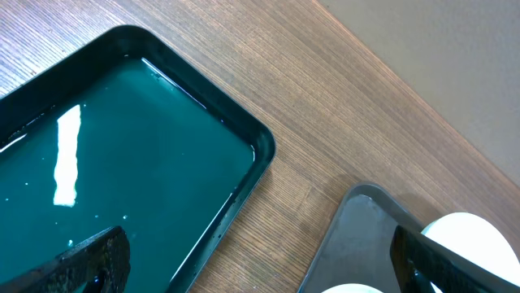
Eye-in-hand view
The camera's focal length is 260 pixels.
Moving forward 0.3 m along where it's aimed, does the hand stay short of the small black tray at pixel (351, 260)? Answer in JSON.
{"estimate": false}
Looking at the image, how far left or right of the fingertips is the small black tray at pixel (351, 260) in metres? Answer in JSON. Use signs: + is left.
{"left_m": -0.101}
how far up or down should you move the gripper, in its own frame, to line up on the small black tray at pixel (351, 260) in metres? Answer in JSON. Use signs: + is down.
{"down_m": 0.169}
